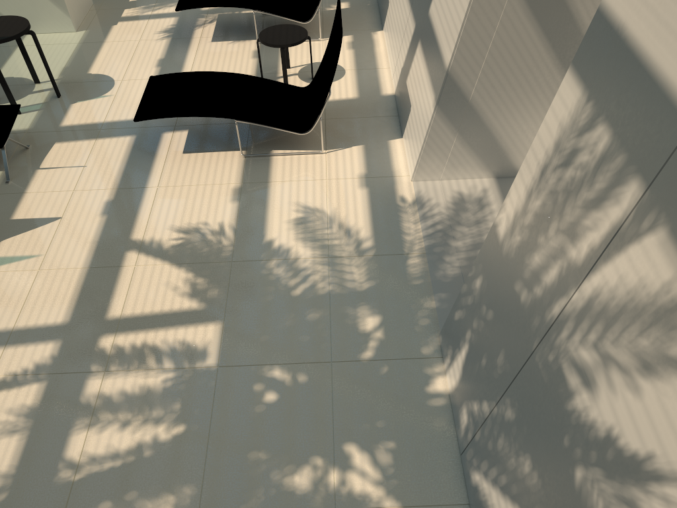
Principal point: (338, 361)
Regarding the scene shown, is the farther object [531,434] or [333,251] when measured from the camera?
[333,251]

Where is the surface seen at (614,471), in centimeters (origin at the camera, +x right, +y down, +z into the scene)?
(104, 41, 216)

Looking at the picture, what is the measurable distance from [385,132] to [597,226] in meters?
4.15

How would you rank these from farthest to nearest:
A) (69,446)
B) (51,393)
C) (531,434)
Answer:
(51,393) > (69,446) > (531,434)

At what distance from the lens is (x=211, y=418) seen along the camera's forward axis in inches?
154

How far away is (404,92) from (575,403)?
474 cm

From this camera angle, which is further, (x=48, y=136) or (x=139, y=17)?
(x=139, y=17)

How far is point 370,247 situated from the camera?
4.94 metres

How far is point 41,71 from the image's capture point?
7.24m

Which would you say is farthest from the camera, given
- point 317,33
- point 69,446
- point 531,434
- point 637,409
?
point 317,33

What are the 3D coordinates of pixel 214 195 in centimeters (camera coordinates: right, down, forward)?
(-118, -158, 548)

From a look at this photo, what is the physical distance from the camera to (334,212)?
5254 millimetres

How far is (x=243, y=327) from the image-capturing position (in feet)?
14.4

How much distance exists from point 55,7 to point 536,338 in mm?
8252

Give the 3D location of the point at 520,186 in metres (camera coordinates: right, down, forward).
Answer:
(1.00, -0.96, 3.17)

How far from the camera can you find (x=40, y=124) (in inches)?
253

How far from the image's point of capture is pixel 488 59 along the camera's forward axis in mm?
4646

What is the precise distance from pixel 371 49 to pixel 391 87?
1026mm

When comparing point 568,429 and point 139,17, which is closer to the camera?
point 568,429

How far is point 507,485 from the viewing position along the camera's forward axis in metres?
2.99

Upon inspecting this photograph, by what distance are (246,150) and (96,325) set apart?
2.59 metres

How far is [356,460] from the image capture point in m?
3.65

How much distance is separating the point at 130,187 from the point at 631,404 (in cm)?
502
